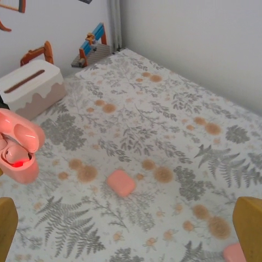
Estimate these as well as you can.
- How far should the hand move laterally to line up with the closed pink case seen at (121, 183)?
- Left 0.2 in
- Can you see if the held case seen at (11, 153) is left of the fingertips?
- Yes
